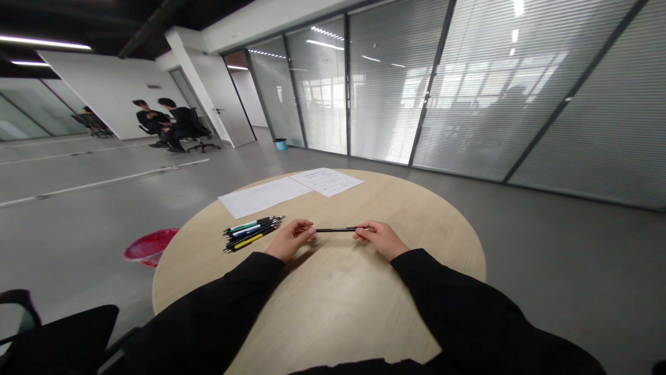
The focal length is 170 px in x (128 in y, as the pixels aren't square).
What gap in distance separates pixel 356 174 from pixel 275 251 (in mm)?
607

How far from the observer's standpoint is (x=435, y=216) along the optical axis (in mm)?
526

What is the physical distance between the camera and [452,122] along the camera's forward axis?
4.33m

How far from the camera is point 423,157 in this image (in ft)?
8.98

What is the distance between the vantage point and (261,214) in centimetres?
58.7

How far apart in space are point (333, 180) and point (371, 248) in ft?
1.49

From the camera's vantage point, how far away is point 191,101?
6.41 metres

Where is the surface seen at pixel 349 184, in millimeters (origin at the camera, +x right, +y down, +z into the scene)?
(71, -17, 751)

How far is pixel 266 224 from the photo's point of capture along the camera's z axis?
52.3cm

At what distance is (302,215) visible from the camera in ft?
1.87

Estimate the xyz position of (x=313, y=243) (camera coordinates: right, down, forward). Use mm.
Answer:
(-51, 193, 451)

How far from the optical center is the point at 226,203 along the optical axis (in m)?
0.66

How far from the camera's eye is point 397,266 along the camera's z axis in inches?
13.55

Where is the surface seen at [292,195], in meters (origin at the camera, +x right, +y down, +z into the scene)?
(-0.157, 0.043, 0.684)
